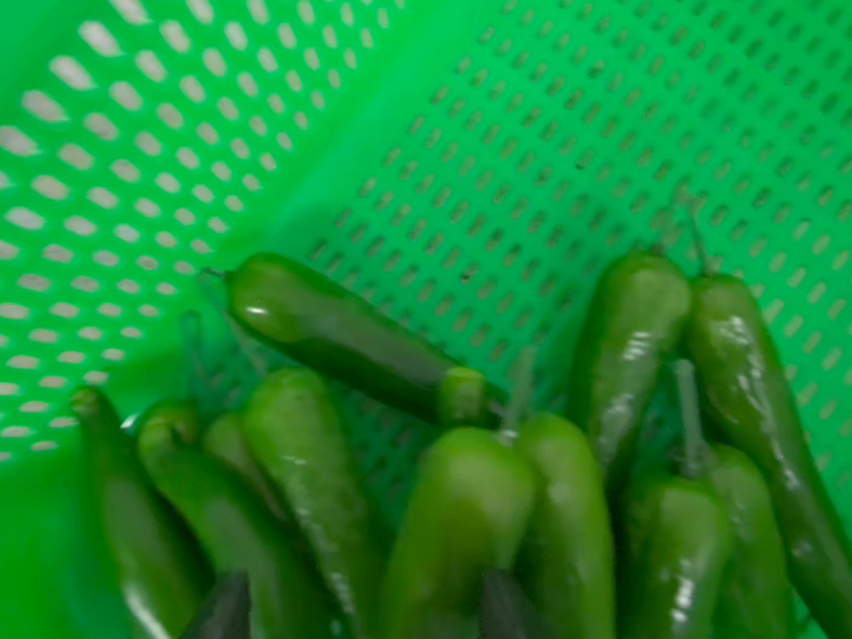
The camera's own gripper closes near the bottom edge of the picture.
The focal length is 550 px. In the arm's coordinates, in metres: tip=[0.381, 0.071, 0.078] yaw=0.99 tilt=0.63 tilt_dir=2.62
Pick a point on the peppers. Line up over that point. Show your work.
Peppers: at (300, 465)
Going straight down, the gripper lands at: (368, 582)
Gap right in the picture ≈ -0.015 m
Gap up in the picture ≈ 0.020 m
Picture right, in the arm's axes = (cos(yaw), sin(yaw)) = (cos(0.99), sin(0.99)) = (0.549, 0.836)
Picture up, in the arm's axes = (-sin(yaw), cos(yaw)) = (-0.836, 0.549)
Move = gap right * picture right + gap up * picture up = -0.015 * (0.549, 0.836) + 0.020 * (-0.836, 0.549) = (-0.025, -0.002) m
New position = tip + move = (0.381, 0.071) + (-0.025, -0.002) = (0.356, 0.069) m
Distance to move = sqrt((-0.025)^2 + (-0.002)^2) = 0.025 m
Lined up to begin with (within 0.02 m)? 0.025 >= 0.02, so no
